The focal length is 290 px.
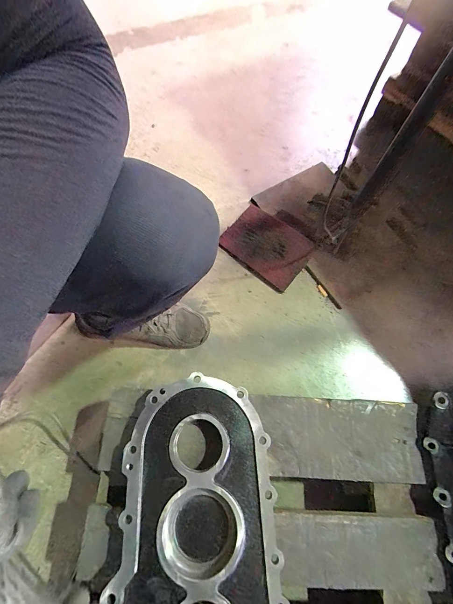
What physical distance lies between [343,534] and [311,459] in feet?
0.344

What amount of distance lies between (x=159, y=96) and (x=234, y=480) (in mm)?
1089

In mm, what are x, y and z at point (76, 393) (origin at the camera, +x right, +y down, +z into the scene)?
(-320, 196, 617)

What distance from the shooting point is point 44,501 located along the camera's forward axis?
531 mm

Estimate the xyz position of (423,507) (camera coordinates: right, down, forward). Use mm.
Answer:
(305, 318, 448)

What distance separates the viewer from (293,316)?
705 millimetres

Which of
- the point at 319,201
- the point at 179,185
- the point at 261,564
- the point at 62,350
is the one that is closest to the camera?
the point at 179,185

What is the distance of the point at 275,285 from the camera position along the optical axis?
73.3cm

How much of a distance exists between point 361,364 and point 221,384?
381 millimetres

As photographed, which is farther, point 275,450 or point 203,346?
point 203,346

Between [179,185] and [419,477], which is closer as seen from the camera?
[179,185]

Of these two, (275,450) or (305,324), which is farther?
(305,324)

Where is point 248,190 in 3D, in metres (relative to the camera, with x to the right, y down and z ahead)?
(0.068, -0.340, 0.879)

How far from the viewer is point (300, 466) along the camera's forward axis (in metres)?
0.458

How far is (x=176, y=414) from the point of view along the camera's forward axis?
45.3 cm

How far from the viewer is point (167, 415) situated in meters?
0.453

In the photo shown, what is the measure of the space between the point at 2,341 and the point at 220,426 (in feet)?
1.166

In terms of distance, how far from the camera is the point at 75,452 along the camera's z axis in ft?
1.846

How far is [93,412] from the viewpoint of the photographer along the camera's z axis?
0.601 m

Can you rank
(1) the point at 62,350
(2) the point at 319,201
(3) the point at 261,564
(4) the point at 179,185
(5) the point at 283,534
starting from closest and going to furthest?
1. (4) the point at 179,185
2. (3) the point at 261,564
3. (5) the point at 283,534
4. (1) the point at 62,350
5. (2) the point at 319,201

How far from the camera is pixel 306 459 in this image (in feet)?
1.518

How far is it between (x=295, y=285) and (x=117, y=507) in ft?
1.880

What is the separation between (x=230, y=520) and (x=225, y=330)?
1.211 feet
